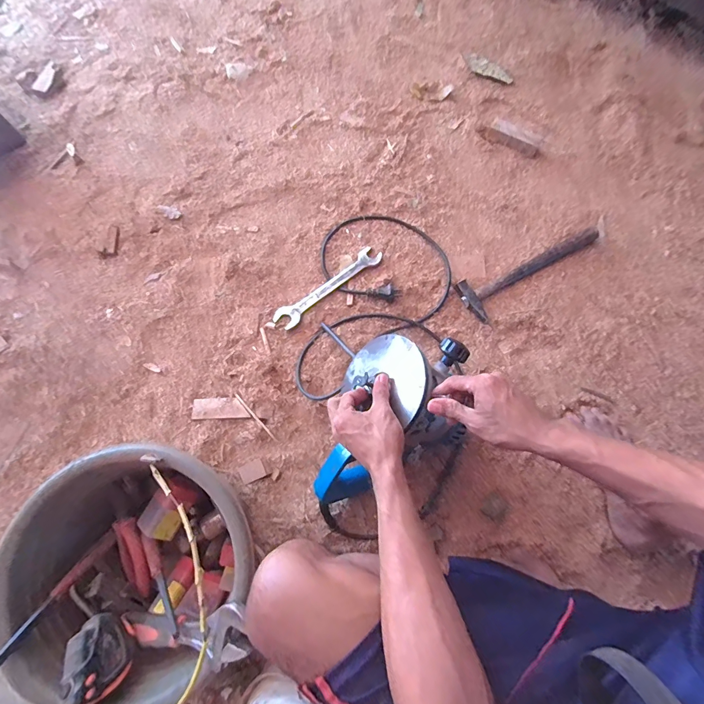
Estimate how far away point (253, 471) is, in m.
0.61
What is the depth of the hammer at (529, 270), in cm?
72.1
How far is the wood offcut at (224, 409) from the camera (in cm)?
65.1
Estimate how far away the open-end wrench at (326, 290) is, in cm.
71.6
